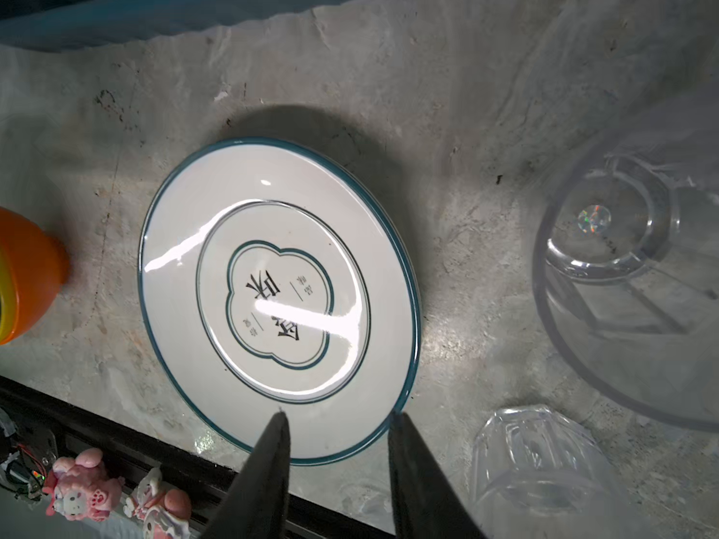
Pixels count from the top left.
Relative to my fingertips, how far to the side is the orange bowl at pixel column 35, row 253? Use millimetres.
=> 244 millimetres left.
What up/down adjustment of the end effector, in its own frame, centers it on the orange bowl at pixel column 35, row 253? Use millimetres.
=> The gripper should go 38 millimetres down.
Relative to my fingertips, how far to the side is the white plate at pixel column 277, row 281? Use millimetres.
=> 38 millimetres left.
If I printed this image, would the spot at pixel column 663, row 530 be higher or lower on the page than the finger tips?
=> The spot at pixel column 663, row 530 is lower in the image.
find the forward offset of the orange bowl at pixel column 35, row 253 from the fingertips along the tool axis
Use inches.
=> 6.9 inches or so.
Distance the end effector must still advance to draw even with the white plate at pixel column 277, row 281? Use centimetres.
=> 12.6 centimetres in the pointing direction.
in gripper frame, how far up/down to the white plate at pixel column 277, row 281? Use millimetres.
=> Go 33 millimetres down.
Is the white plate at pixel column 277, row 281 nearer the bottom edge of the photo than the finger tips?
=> No.
